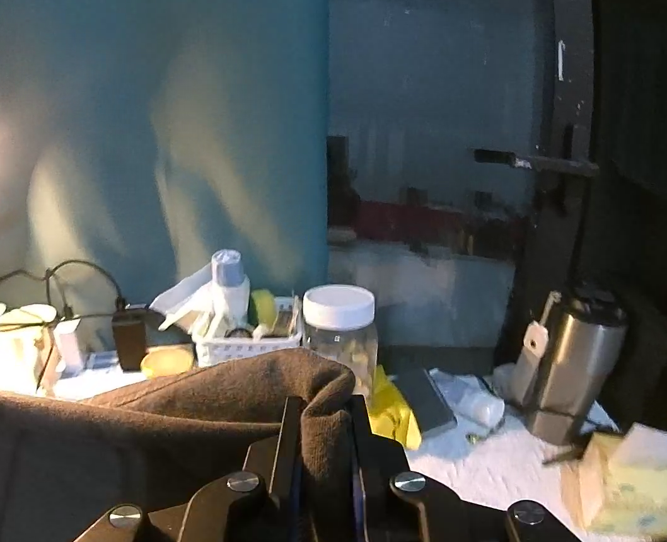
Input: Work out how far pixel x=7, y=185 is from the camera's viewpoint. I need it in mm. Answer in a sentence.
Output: The distance between the lens and pixel x=7, y=185 is 350 mm.
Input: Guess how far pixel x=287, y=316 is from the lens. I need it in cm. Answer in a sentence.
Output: From where the picture was taken, pixel x=287, y=316 is about 38 cm away.
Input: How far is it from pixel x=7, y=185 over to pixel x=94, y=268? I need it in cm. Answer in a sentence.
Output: The vector from pixel x=7, y=185 to pixel x=94, y=268 has a length of 17 cm.
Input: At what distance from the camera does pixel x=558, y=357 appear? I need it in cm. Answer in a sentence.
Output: Pixel x=558, y=357 lies at roughly 33 cm from the camera.
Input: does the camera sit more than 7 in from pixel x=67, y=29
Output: yep
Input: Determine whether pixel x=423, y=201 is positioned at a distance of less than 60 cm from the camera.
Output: yep
